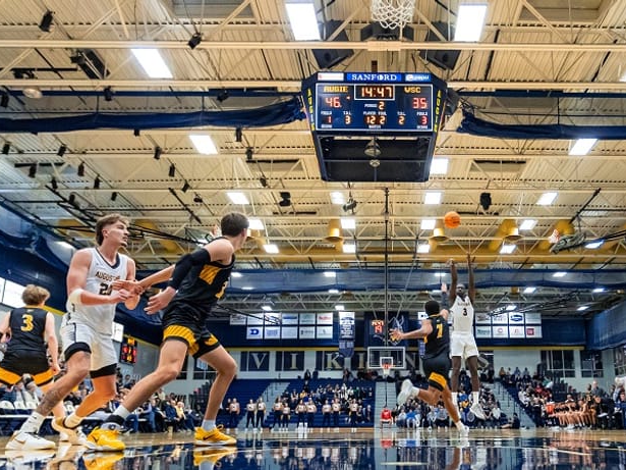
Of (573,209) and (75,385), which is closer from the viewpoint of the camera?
(75,385)

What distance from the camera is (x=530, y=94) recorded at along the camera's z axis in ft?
39.6

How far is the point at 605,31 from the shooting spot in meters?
9.91

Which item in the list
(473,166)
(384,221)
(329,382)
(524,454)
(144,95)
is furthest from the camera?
(329,382)

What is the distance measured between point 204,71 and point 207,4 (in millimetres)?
1951

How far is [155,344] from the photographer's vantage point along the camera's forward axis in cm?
3518

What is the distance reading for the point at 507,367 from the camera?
118ft

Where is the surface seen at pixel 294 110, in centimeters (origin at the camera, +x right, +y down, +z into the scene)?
(-28, -215, 1134)

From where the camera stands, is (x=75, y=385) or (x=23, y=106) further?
(x=23, y=106)

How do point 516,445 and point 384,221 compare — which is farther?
point 384,221

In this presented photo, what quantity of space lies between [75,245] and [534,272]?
15212mm

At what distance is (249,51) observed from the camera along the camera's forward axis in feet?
39.4

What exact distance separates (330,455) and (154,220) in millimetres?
19179

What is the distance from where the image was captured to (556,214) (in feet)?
64.9

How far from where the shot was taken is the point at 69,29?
11810 mm

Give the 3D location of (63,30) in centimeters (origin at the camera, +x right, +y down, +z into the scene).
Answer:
(-419, -350, 1180)

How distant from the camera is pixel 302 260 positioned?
26.0 m

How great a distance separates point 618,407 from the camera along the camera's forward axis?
726 inches

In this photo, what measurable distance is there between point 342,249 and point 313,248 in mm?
1864

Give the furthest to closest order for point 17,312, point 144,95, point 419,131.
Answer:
point 144,95 → point 419,131 → point 17,312

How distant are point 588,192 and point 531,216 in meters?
2.49

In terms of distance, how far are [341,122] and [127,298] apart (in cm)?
544

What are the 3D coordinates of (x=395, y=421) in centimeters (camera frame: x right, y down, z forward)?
(332, 742, 2549)
